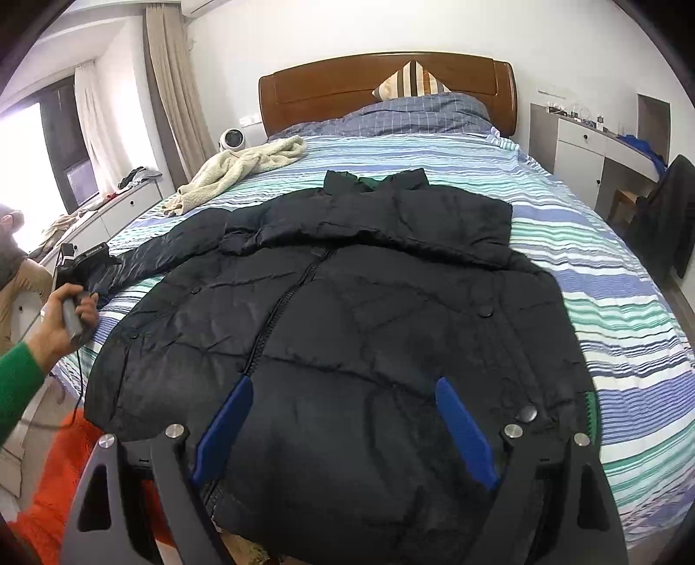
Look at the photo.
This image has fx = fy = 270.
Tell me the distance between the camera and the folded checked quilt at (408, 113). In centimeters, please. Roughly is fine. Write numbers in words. One hundred seventeen centimetres
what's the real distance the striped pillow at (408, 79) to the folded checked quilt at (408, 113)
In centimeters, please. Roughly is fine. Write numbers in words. Thirty-one centimetres
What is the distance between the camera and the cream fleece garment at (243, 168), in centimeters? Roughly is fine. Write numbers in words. Seventy-eight centimetres
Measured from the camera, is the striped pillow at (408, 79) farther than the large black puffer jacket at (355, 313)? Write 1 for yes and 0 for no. 1
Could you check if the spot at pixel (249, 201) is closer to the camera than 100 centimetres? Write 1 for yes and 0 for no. 1
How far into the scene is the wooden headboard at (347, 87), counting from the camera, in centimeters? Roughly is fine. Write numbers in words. One hundred thirty-four centimetres
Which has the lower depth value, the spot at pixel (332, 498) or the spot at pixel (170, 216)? The spot at pixel (332, 498)
